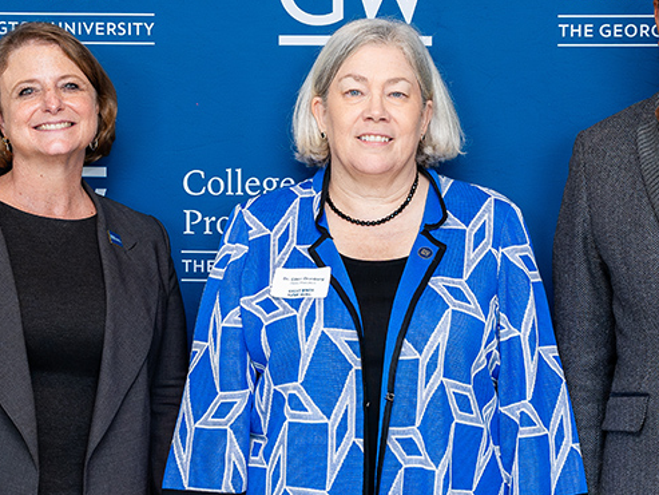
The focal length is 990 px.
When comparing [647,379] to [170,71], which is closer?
[647,379]

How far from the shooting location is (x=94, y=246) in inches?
81.4

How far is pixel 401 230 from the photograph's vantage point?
189cm

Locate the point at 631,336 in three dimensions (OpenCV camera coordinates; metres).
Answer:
(0.59, 0.17, 1.91)

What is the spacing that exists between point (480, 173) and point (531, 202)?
0.14m

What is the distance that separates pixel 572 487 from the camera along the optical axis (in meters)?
1.83

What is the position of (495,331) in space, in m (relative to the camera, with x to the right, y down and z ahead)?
(0.31, 0.16, 1.84)

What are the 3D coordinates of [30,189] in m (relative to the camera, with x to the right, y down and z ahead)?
(-0.62, -0.12, 2.10)

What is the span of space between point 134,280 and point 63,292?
157mm

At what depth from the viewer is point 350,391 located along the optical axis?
1.76m

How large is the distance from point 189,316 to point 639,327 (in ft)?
3.79

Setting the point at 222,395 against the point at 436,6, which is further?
the point at 436,6

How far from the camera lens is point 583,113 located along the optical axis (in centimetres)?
243

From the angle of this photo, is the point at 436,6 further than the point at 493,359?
Yes

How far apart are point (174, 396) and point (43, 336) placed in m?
0.33

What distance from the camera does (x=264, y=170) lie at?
2490 mm

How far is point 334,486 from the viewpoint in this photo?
5.78 feet

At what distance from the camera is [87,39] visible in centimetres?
252

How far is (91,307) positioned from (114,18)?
2.87 ft

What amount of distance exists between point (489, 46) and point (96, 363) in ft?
3.98

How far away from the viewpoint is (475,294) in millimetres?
1823
